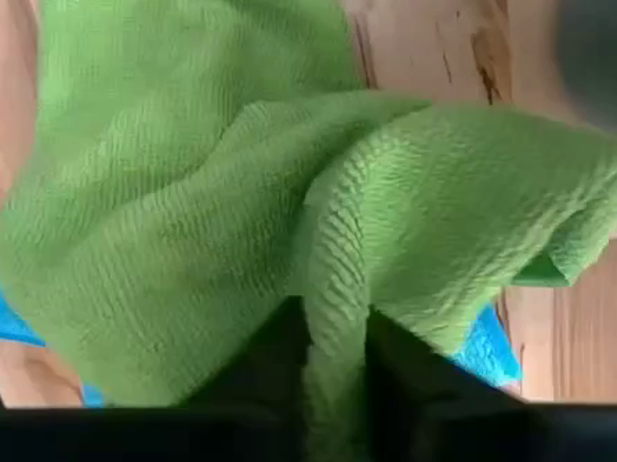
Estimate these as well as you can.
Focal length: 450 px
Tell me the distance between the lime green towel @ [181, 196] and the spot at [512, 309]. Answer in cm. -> roughly 14.5 centimetres
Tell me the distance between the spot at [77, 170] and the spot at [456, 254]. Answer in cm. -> roughly 12.3 centimetres
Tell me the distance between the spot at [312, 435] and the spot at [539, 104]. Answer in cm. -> roughly 14.8 centimetres
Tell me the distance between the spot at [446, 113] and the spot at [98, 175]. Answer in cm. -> roughly 11.2 centimetres
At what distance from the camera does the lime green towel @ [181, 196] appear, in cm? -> Close to 13.1 centimetres.
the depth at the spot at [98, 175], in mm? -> That's 149 millimetres.
